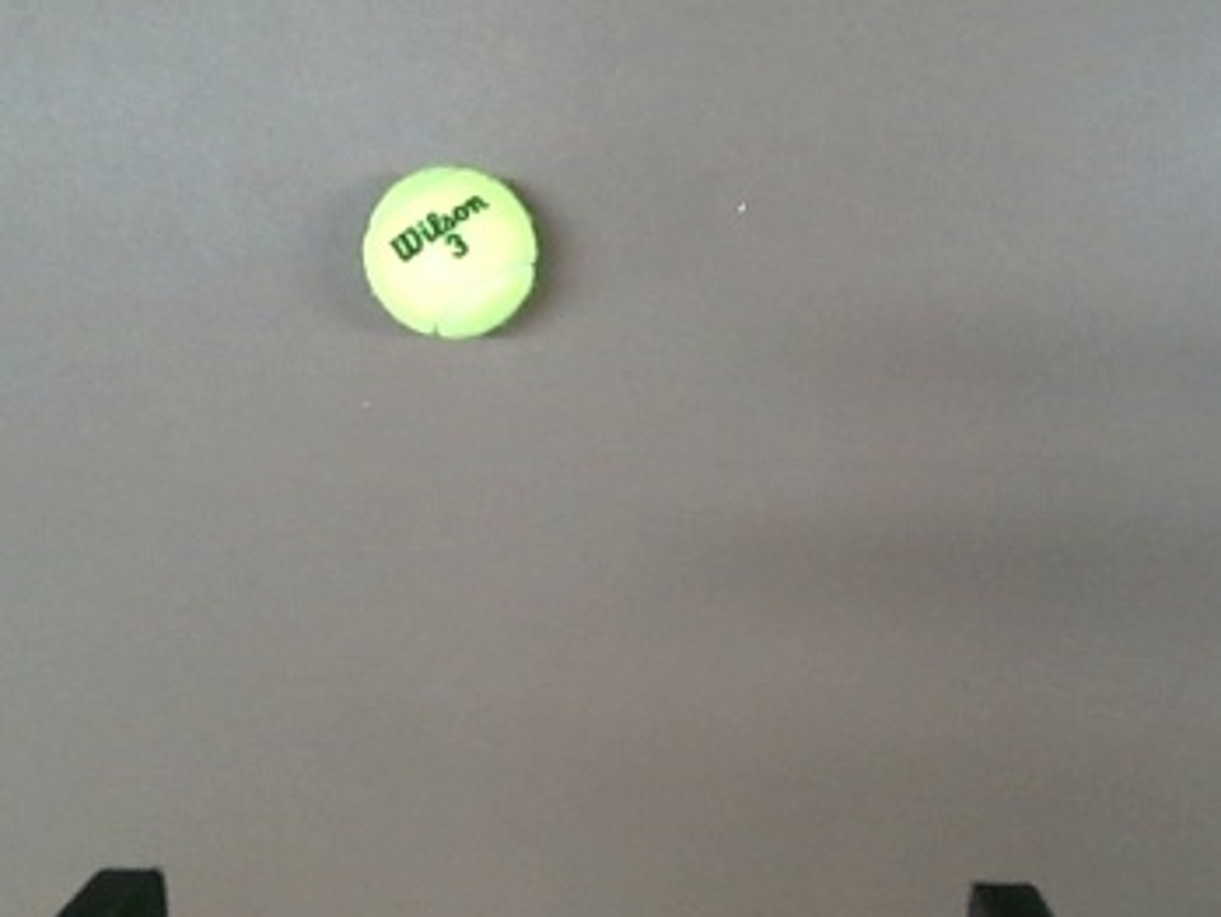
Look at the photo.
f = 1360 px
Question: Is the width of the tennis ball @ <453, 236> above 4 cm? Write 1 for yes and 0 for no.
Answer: 1

